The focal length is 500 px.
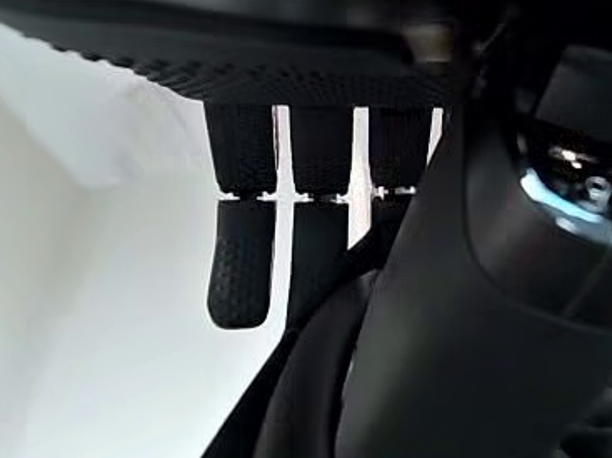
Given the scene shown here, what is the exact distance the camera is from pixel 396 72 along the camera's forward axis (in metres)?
0.07

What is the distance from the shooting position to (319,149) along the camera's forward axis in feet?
0.47

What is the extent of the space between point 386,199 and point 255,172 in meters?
0.04

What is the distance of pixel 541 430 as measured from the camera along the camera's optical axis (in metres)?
0.07

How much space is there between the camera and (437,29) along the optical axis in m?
0.06

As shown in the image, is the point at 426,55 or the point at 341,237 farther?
the point at 341,237

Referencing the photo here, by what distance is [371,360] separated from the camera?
0.07m

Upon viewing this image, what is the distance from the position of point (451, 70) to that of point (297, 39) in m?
0.02

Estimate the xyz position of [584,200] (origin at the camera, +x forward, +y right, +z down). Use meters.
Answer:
(0.052, 0.030, -0.003)

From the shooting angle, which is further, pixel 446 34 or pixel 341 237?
pixel 341 237

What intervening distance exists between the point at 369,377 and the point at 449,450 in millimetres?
15

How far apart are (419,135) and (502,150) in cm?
8.3

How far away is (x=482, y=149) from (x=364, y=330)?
0.03 meters

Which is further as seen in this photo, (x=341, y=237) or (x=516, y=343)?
(x=341, y=237)

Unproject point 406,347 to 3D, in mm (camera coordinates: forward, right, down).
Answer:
(67, 13, 16)

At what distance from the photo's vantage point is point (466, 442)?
0.07 meters

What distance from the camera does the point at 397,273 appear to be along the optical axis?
0.222ft

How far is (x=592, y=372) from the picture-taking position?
59 millimetres

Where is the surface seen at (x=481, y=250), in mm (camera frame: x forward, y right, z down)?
(56, 20, 3)

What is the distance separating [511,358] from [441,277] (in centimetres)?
1.3

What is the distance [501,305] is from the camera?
57 mm
